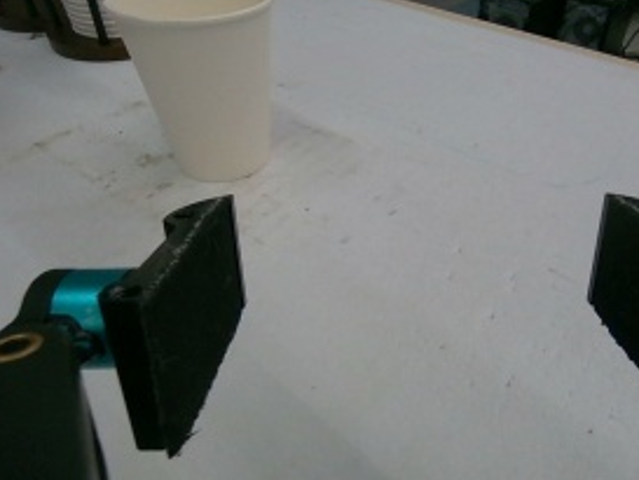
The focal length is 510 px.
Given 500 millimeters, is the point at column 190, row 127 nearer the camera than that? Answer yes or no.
Yes.

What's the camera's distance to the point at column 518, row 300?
214 millimeters.

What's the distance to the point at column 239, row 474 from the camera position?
167 millimeters.

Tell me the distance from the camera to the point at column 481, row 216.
259 millimeters.

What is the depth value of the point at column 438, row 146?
312 millimeters.

